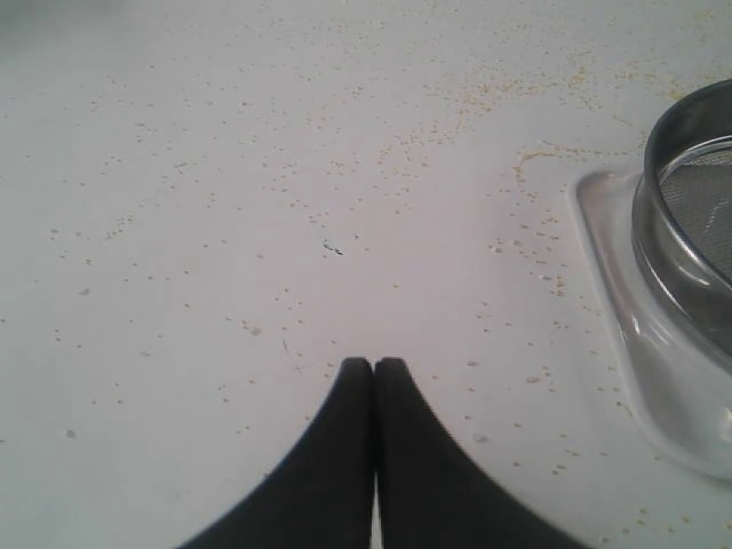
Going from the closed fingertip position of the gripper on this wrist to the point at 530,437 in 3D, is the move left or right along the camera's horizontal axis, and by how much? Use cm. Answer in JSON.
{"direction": "right", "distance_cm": 6.8}

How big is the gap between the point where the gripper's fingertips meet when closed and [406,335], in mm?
160

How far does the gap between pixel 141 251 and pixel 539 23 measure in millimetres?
404

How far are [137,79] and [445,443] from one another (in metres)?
0.474

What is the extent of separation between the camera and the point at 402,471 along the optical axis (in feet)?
0.248

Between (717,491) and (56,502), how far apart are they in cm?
25.9

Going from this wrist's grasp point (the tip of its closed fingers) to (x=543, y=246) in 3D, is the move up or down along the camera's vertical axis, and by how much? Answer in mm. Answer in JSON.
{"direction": "up", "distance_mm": 33}

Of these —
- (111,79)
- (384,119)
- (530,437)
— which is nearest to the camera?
(530,437)

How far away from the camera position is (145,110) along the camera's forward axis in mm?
442

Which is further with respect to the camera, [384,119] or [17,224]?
[384,119]

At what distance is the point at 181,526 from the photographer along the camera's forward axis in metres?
0.217

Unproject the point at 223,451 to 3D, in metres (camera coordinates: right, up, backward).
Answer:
(-0.059, -0.085, -0.239)

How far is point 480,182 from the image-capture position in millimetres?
362

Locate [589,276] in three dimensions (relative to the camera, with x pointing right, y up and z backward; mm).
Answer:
(120, -14, -302)

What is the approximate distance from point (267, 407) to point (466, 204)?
173 mm

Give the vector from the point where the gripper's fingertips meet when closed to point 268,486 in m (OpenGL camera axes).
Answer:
(-0.014, 0.002, 0.047)

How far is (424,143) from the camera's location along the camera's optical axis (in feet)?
1.297

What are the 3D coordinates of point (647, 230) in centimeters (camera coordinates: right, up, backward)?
(14.0, 0.9, -28.1)

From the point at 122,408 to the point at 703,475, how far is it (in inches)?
9.64

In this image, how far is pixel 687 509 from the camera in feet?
0.709

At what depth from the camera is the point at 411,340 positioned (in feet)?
0.905

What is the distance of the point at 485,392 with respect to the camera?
0.833 ft

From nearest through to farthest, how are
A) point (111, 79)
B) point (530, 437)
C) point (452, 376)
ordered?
point (530, 437) < point (452, 376) < point (111, 79)

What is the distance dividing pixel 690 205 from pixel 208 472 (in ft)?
0.962

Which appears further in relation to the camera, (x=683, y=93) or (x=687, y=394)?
(x=683, y=93)

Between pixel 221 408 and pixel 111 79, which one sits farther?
pixel 111 79

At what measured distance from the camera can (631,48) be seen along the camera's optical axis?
477 mm
